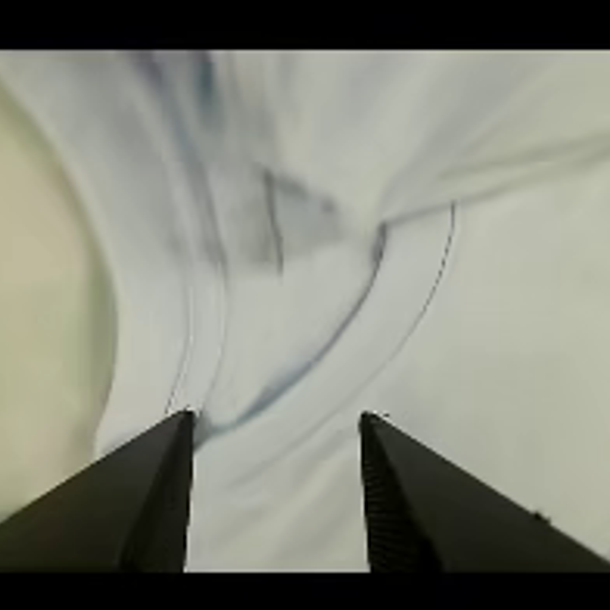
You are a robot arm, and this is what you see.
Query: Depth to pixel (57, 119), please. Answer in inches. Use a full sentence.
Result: The z-distance from the camera to pixel (57, 119) is 7.3 inches.
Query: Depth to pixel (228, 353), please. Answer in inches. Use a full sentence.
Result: The z-distance from the camera to pixel (228, 353) is 9.2 inches.
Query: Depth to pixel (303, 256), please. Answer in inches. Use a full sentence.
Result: The z-distance from the camera to pixel (303, 256) is 9.1 inches.
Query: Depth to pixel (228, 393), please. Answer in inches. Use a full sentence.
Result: The z-distance from the camera to pixel (228, 393) is 9.5 inches.
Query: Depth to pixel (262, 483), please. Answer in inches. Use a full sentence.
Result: The z-distance from the camera to pixel (262, 483) is 10.4 inches.
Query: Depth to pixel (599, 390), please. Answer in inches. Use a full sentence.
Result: The z-distance from the camera to pixel (599, 390) is 12.4 inches.
